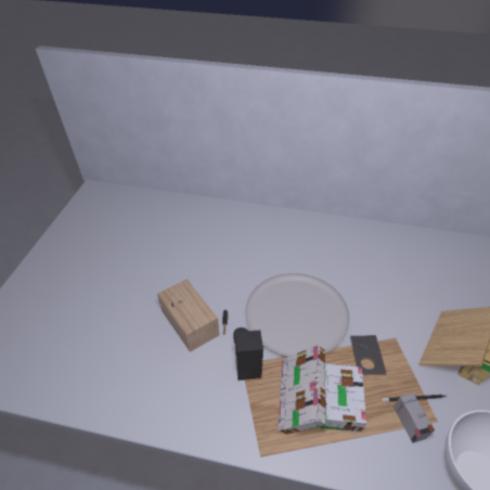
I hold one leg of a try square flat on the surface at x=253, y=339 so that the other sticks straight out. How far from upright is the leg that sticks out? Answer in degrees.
0°.
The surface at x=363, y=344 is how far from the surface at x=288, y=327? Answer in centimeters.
17 centimeters.
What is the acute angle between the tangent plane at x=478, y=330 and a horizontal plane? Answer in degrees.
45°.
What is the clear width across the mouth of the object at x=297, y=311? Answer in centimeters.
24 centimeters.
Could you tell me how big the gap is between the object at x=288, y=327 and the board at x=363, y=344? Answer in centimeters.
1 centimeter.
